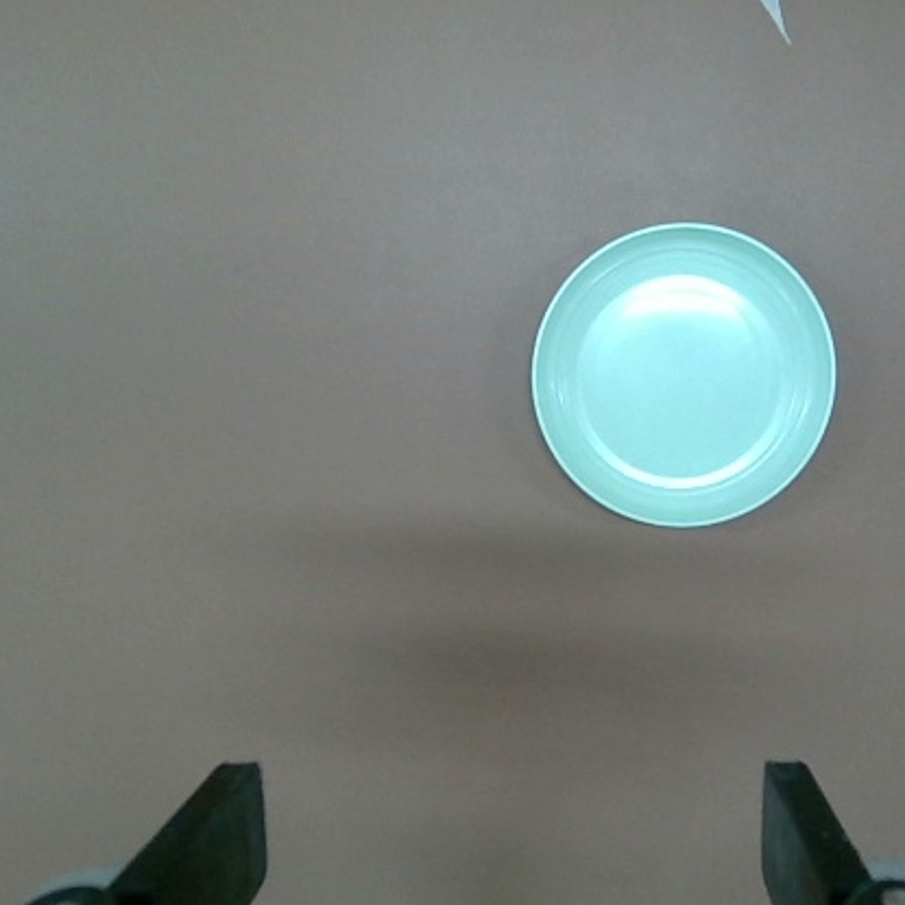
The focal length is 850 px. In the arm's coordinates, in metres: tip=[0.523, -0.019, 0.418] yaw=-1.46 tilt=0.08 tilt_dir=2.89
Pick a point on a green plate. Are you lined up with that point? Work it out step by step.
Green plate: pixel (683, 373)
Where the gripper would land: (571, 454)
Gap right in the picture ~ 0.076 m
Gap up in the picture ~ 0.050 m
Picture right, in the arm's axes = (cos(yaw), sin(yaw)) = (cos(-1.46), sin(-1.46)) = (0.111, -0.994)
Picture up, in the arm's axes = (-sin(yaw), cos(yaw)) = (0.994, 0.111)
Move = gap right * picture right + gap up * picture up = 0.076 * (0.111, -0.994) + 0.050 * (0.994, 0.111) = (0.058, -0.070) m
New position = tip + move = (0.523, -0.019) + (0.058, -0.070) = (0.581, -0.089) m
Length of the move = sqrt(0.058**2 + (-0.070)**2) = 0.091 m
Lined up (within 0.02 m)? 0.091 >= 0.02, so no
